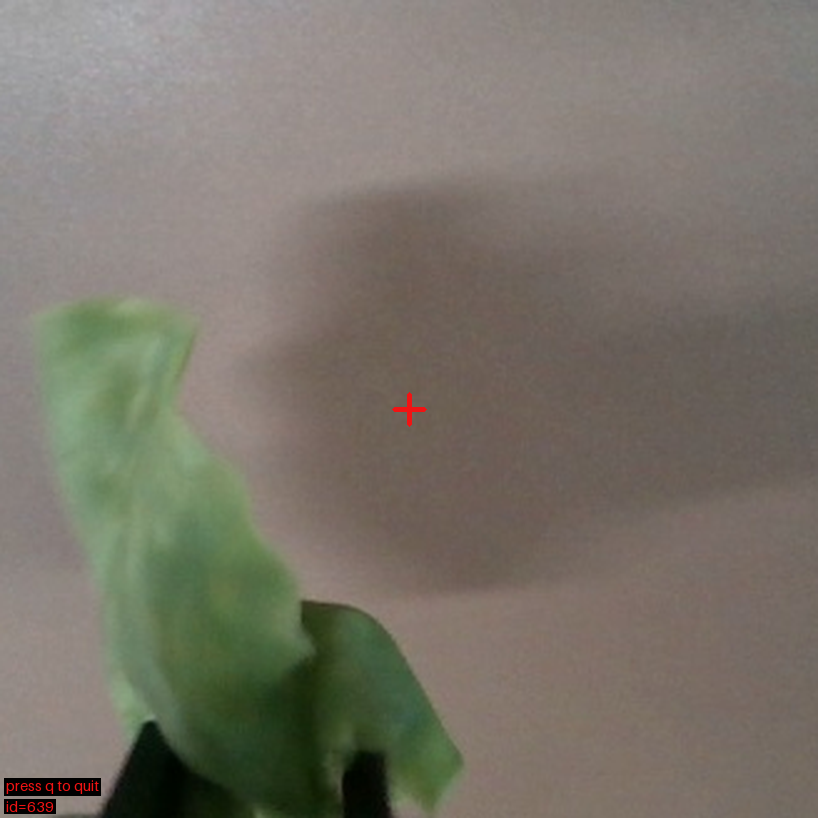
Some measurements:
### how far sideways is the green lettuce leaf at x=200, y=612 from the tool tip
0.8 cm to the left.

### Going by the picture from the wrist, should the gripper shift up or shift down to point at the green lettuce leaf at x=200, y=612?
Up.

